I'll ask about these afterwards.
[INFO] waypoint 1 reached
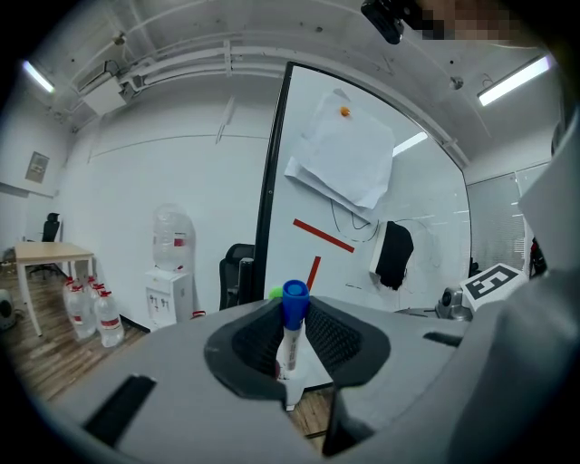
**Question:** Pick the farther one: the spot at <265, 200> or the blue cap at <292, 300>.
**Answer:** the spot at <265, 200>

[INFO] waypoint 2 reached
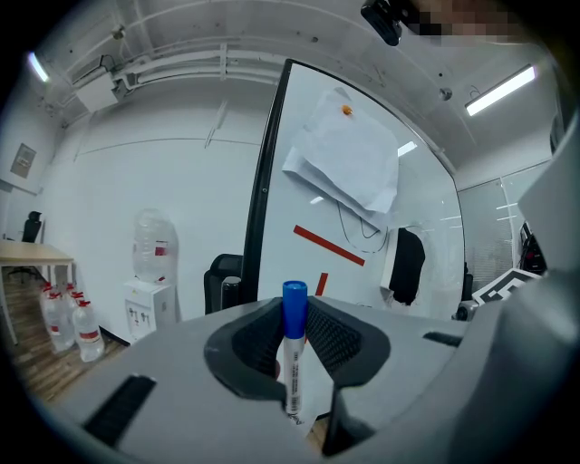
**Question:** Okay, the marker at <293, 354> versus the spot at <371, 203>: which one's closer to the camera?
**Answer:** the marker at <293, 354>

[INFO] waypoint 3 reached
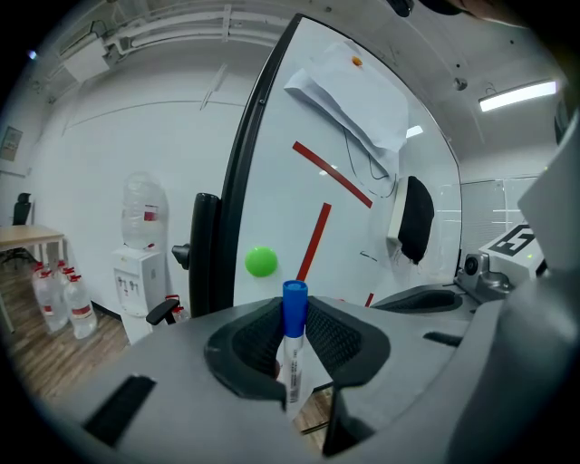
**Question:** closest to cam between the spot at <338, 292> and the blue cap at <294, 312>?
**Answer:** the blue cap at <294, 312>

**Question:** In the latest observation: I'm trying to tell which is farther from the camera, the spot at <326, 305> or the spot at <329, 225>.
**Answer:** the spot at <329, 225>

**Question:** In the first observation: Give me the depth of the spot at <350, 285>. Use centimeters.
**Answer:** 24.3 cm

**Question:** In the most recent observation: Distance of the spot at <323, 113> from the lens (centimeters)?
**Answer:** 14.0 cm

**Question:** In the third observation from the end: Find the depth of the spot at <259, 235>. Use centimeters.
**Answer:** 21.2 cm

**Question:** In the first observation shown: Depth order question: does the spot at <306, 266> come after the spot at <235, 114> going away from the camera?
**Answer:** no

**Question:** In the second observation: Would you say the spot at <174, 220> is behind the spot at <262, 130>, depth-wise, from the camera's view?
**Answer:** no

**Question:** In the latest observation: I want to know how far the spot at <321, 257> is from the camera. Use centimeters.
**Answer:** 14.9 cm

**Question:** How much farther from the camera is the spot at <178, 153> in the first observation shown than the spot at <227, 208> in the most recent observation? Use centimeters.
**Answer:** 95.1 cm

